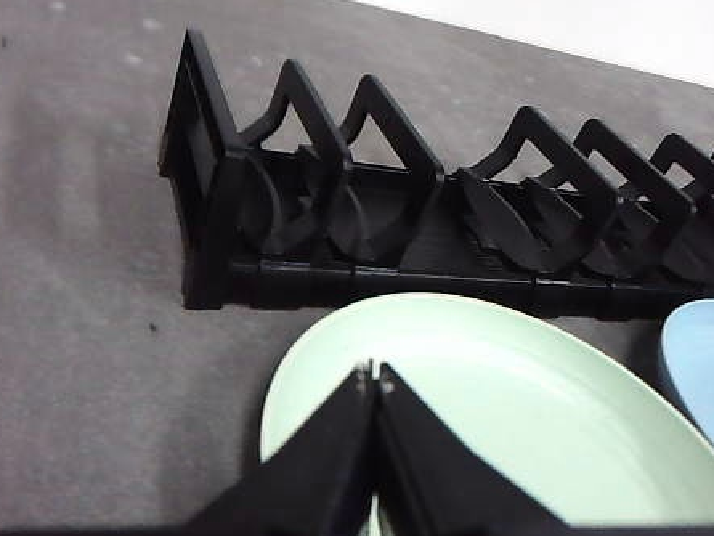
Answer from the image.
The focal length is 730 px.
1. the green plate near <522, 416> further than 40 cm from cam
No.
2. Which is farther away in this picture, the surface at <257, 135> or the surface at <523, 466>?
surface at <257, 135>
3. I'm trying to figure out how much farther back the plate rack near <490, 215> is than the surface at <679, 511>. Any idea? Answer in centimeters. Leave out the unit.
12.9
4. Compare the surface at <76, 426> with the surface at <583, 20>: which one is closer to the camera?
surface at <76, 426>
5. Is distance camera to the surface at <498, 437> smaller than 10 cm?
No.
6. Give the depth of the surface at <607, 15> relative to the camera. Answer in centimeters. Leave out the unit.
87.5
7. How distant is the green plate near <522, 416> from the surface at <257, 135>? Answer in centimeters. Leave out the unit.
19.4
